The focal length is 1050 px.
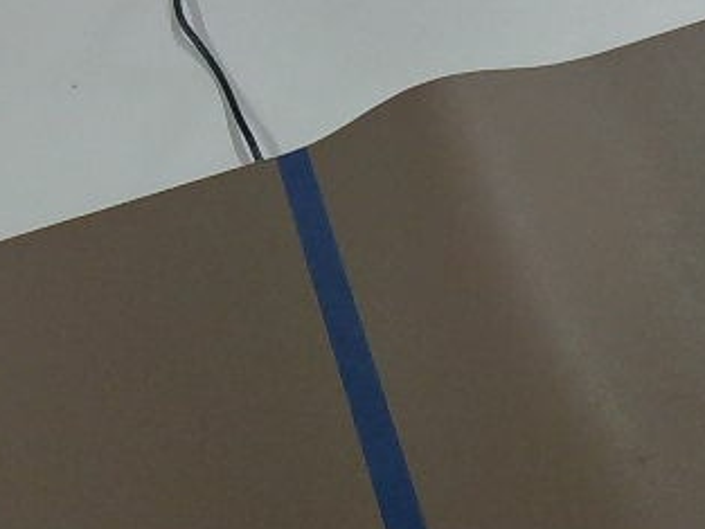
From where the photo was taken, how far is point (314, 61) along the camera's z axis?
50.6 centimetres

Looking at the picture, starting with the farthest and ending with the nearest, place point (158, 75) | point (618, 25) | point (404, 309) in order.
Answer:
1. point (158, 75)
2. point (618, 25)
3. point (404, 309)

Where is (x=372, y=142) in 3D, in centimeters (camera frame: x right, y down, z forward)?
(0.7, -3.8, 33.1)

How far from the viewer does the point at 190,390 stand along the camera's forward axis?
300mm

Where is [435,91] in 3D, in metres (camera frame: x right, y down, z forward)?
(0.026, -0.055, 0.333)

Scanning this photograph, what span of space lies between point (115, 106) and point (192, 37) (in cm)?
5.1

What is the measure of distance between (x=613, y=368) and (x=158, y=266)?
5.49 inches

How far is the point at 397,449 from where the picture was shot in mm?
278

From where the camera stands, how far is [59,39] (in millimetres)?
544

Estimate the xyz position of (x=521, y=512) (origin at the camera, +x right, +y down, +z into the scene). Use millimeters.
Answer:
(43, 63, 261)

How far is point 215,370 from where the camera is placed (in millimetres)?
302

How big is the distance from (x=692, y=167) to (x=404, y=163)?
0.09 metres

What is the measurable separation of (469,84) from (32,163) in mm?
250

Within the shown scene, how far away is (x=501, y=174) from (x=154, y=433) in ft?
0.41

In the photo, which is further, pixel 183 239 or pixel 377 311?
pixel 183 239

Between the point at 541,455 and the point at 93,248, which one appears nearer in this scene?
the point at 541,455

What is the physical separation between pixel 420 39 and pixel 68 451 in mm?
279

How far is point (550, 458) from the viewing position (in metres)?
0.27

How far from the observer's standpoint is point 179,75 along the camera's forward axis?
517 millimetres

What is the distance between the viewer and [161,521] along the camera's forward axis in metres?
0.28

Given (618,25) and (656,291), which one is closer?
(656,291)

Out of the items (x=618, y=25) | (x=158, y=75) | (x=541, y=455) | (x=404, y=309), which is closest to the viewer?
(x=541, y=455)

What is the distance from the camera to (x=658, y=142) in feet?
1.03
